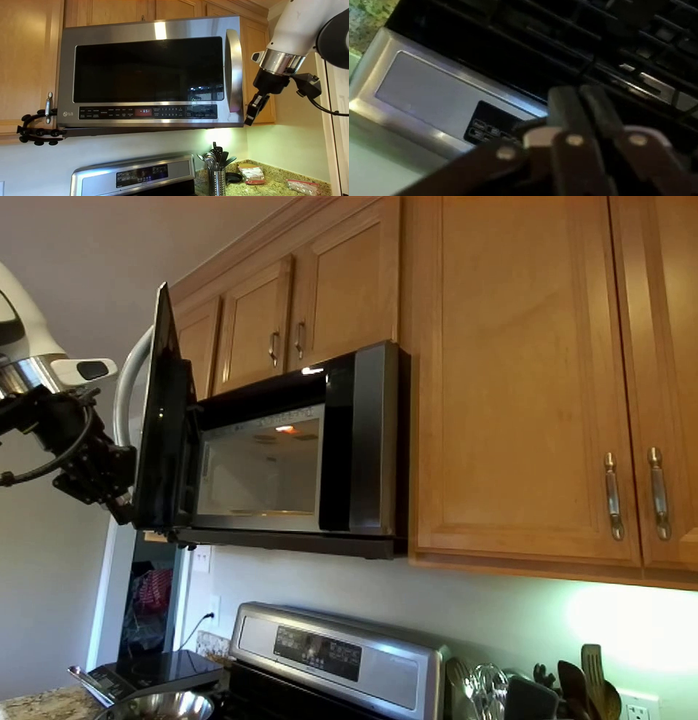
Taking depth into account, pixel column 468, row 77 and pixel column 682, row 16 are 0.378 metres apart.
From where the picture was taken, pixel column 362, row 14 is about 1.045 metres away.
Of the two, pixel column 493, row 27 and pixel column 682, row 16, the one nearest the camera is pixel column 682, row 16.
